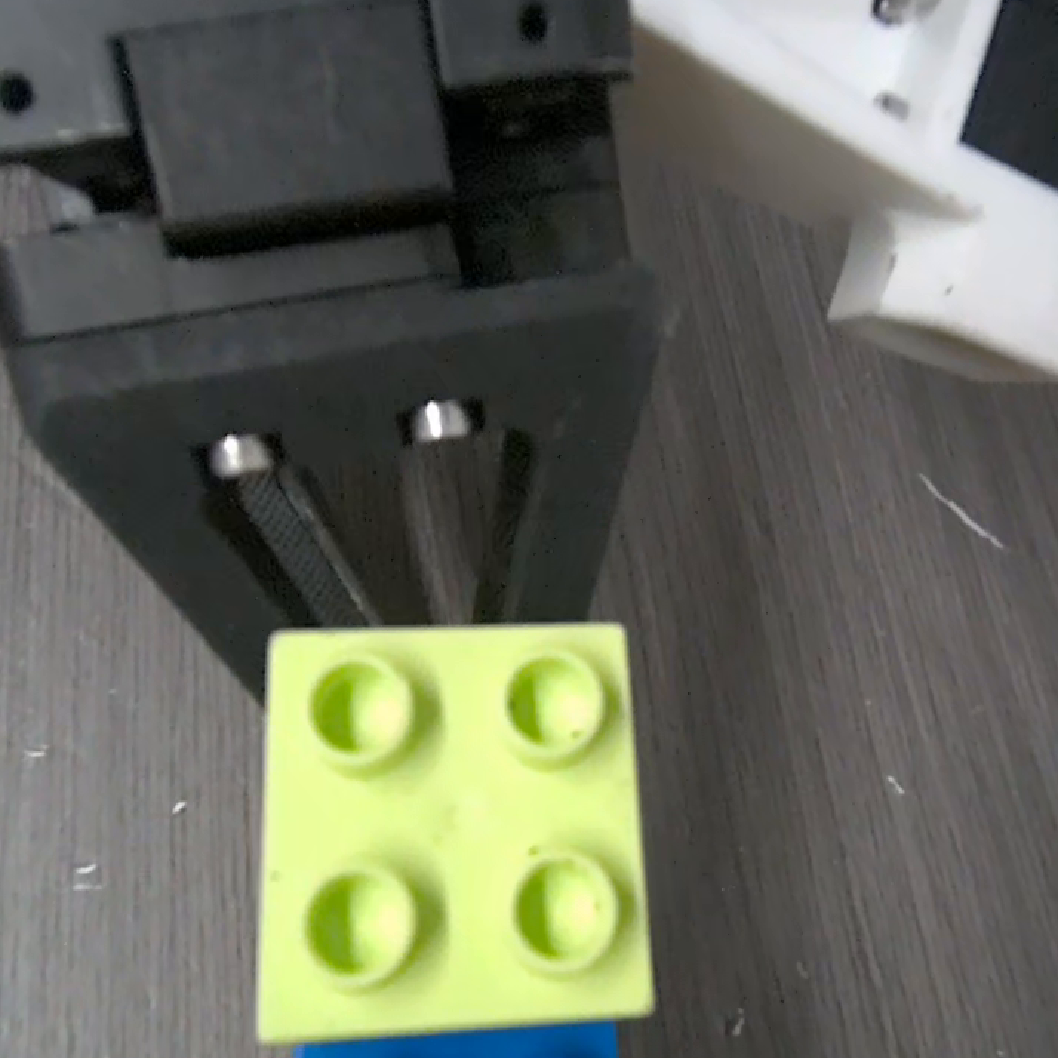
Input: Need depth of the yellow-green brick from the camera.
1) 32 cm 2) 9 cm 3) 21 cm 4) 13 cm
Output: 2
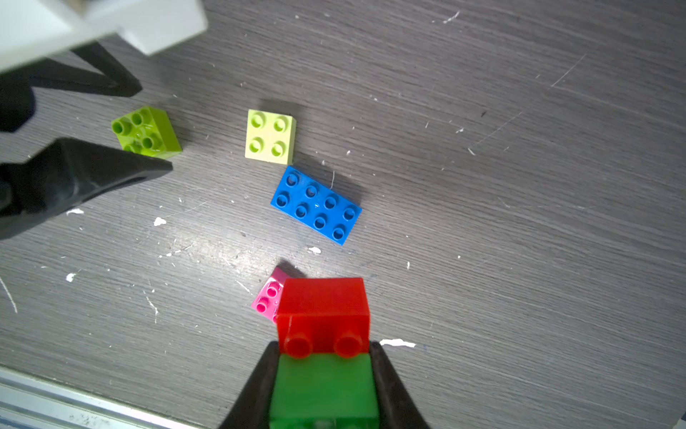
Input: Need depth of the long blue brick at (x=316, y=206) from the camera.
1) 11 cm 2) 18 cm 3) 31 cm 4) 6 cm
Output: 2
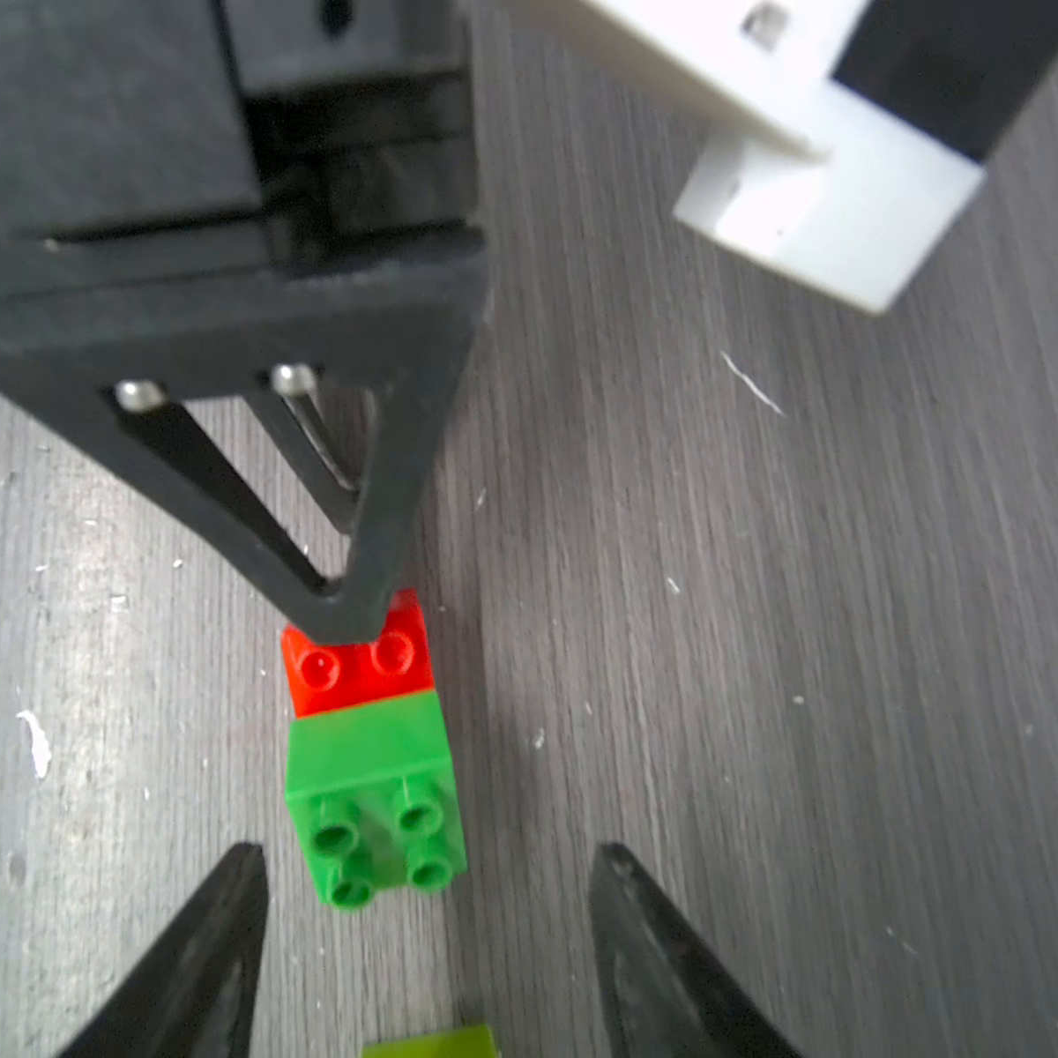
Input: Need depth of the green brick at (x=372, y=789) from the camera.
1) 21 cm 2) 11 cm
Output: 2
